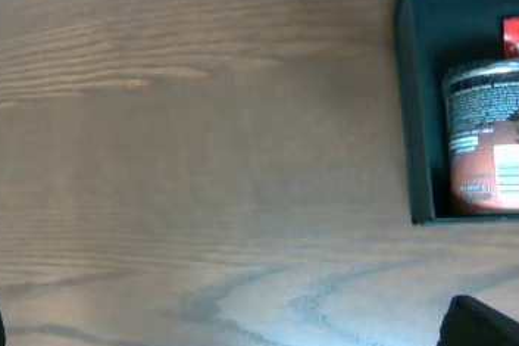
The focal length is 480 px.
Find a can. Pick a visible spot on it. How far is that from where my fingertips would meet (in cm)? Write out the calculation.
Where the fingertips would meet: at (211, 319), depth ≈ 9.5 cm
Can: at (493, 90), depth ≈ 32.2 cm
Forward = object depth - fingertip depth = 32.2 - 9.5 = 22.7 cm
Right of the fingertips ≈ 18.9 cm
Down from the fingertips ≈ -7.4 cm
Straight-line distance = √(forward² + right² + down²) = √(22.7² + 18.9² + (-7.4)²) = 30.5 cm
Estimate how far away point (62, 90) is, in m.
0.506
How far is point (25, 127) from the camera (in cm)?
51.2
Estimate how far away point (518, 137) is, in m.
0.312
